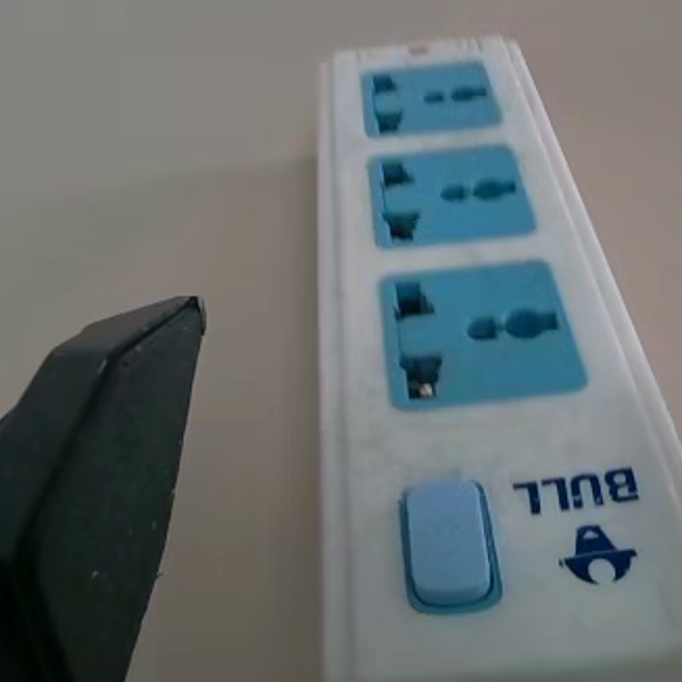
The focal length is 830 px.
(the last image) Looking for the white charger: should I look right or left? right
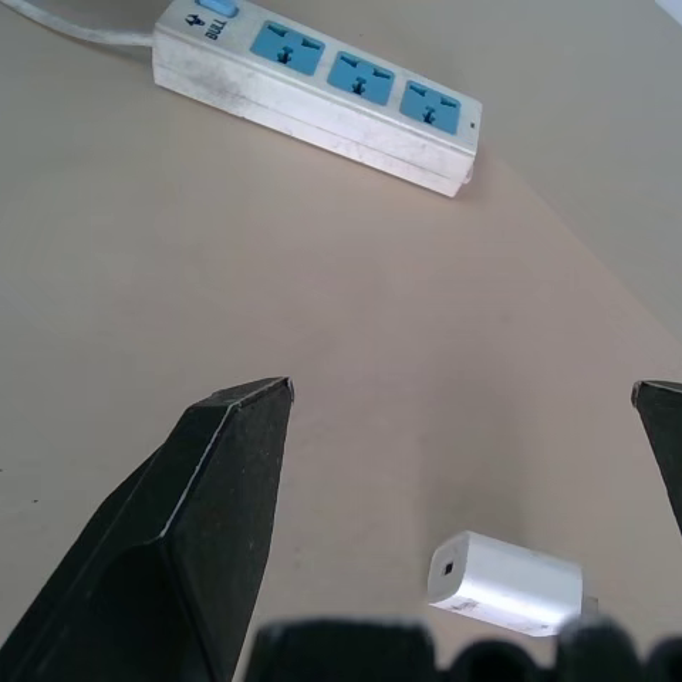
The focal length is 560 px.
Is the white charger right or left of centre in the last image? right
